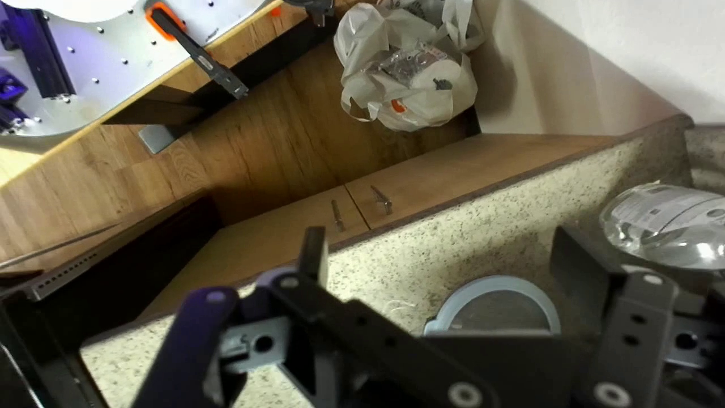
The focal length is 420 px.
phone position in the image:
can't see any phone
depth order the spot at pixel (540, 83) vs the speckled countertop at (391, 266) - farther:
the spot at pixel (540, 83)
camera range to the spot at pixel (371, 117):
103.0 cm
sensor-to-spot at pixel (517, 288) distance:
56.5 cm
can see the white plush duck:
nope
